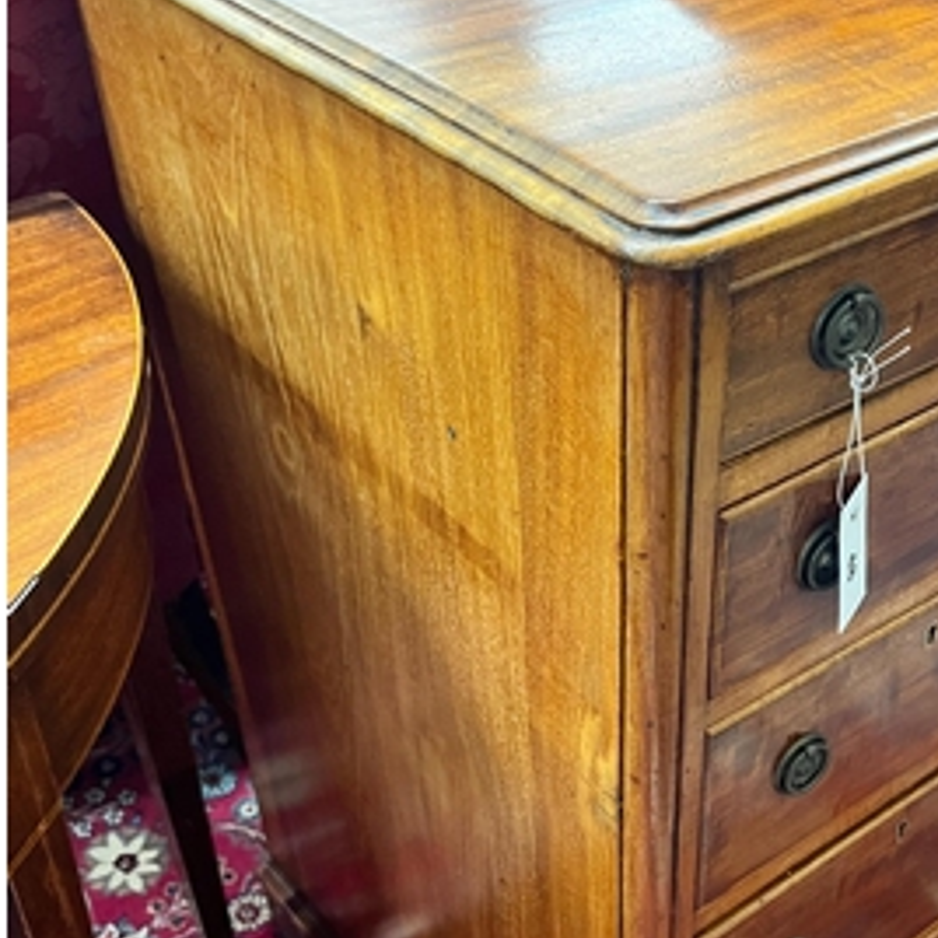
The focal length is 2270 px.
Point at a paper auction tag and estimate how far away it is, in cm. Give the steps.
Location: (862, 481)
Edges: (841, 631), (901, 330)
Size in pixels = sqrt((901 - 841)**2 + (631 - 330)**2) = 307 px
Actual size ~ 16.1 cm
Distance = focal length * actual size / size in pixels = 2270 * 16.1 / 307 = 119.0 cm
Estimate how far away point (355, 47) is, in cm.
120.1
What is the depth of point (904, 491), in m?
1.275
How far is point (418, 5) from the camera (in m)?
1.248
